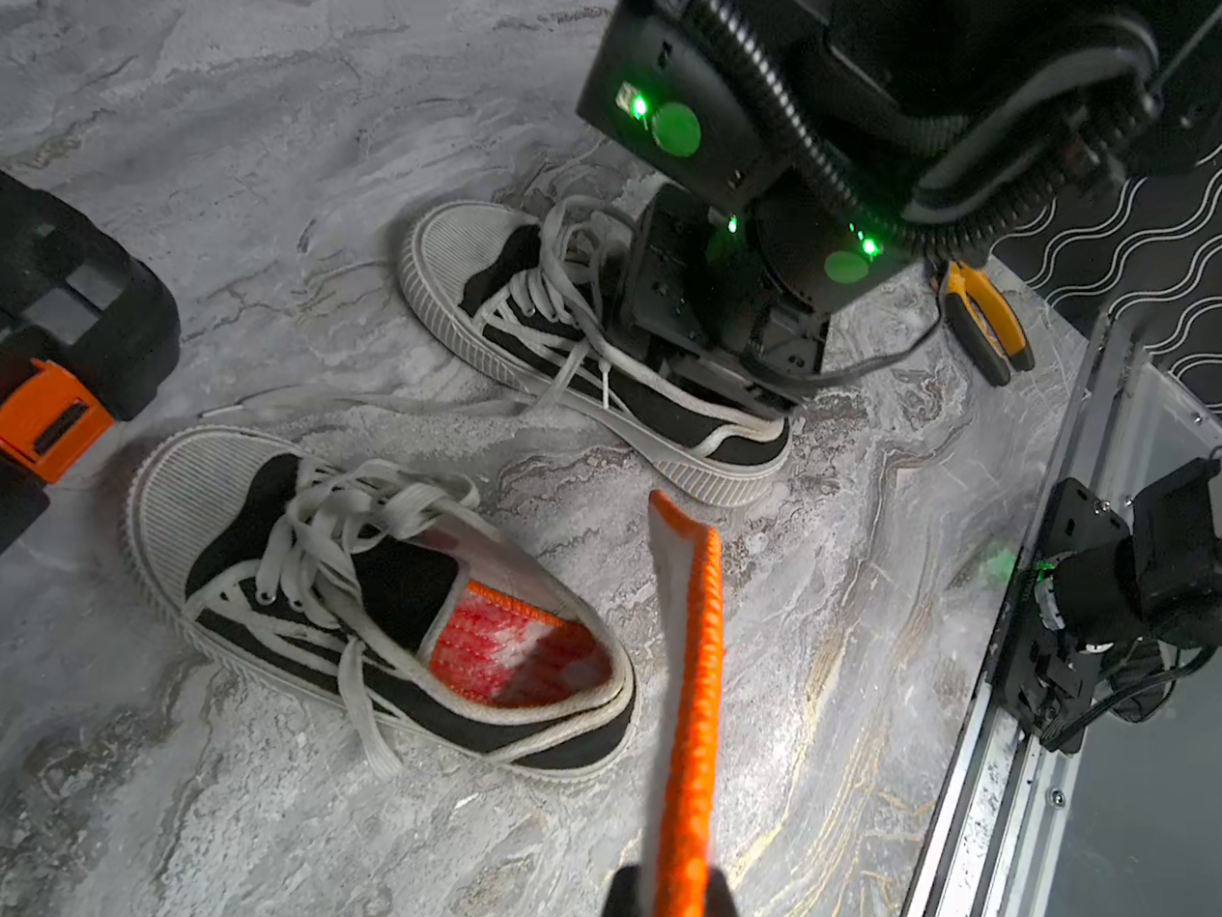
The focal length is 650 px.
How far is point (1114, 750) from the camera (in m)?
0.457
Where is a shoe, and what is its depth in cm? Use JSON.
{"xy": [340, 581], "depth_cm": 25.0}
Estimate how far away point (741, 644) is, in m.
0.386
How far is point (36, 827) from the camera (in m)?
0.257
